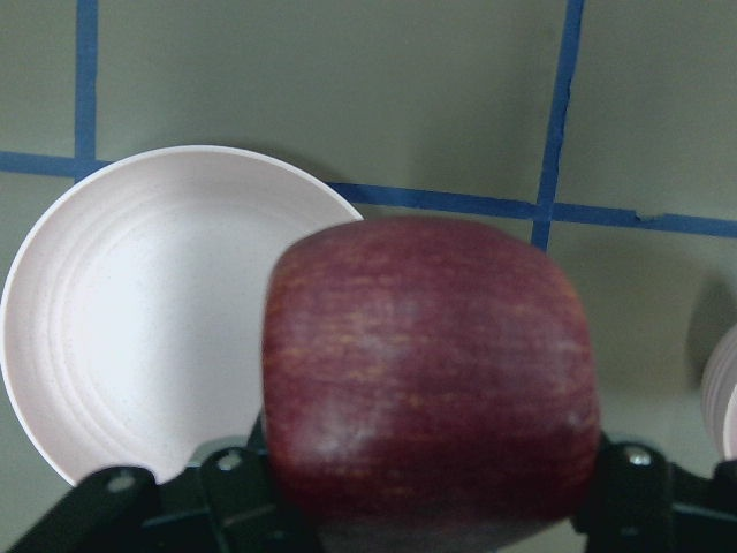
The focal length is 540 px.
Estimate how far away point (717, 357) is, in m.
0.32
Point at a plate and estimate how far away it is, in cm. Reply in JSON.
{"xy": [134, 293], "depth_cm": 27.9}
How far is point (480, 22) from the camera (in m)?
0.28
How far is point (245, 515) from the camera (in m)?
0.10
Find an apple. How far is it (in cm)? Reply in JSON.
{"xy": [431, 403], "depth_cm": 9.5}
